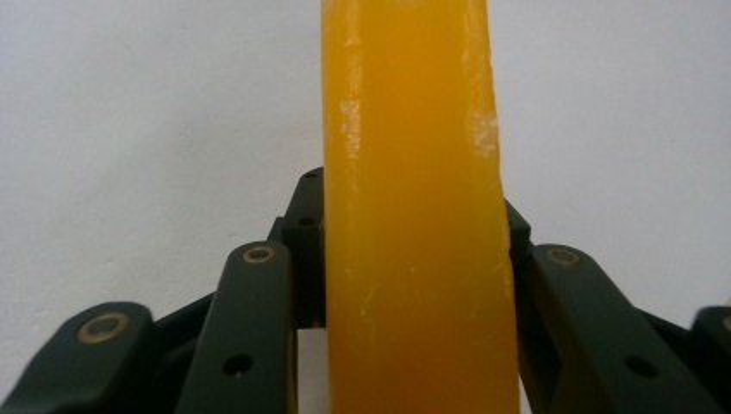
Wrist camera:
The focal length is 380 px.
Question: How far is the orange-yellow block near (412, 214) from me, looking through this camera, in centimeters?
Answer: approx. 7.3 cm

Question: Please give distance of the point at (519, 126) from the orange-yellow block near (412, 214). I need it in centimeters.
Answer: approx. 8.3 cm

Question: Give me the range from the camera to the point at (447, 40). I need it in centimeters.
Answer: approx. 7.6 cm

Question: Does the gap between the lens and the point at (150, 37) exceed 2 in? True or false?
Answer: true

